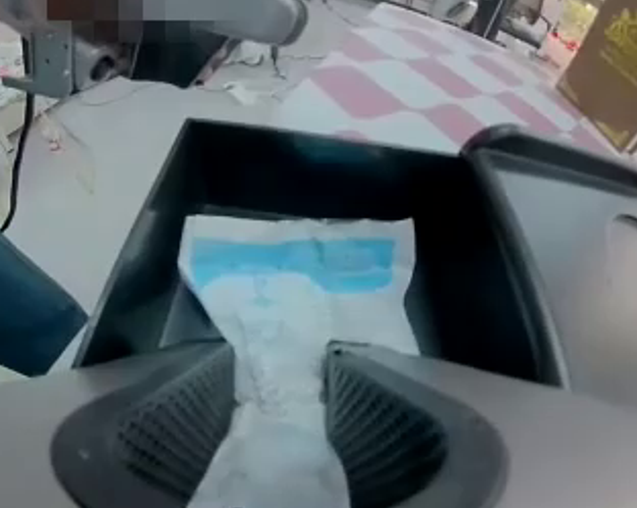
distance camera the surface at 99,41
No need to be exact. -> 11 cm.
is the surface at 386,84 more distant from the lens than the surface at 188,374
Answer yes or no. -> Yes.
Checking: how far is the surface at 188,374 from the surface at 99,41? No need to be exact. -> 17 cm.
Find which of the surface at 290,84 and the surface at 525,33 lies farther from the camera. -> The surface at 525,33.
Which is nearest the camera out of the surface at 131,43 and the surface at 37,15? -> The surface at 37,15.
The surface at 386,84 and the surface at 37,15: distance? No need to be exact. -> 28 cm.
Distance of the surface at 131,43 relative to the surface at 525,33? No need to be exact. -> 363 cm.
